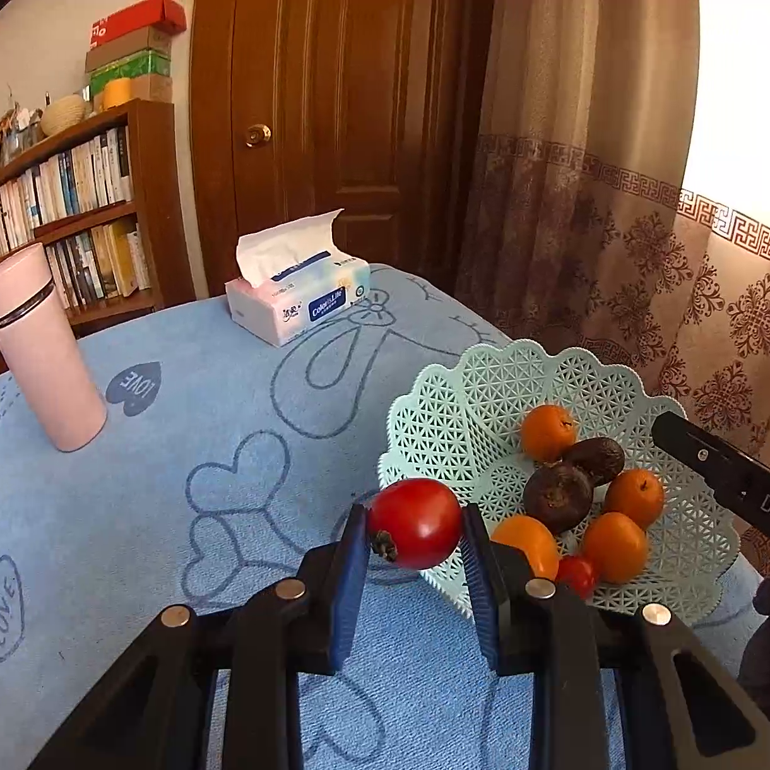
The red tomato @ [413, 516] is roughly 0.03 metres across.
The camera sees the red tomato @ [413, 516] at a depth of 0.11 metres.
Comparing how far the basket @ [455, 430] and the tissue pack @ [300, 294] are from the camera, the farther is the tissue pack.
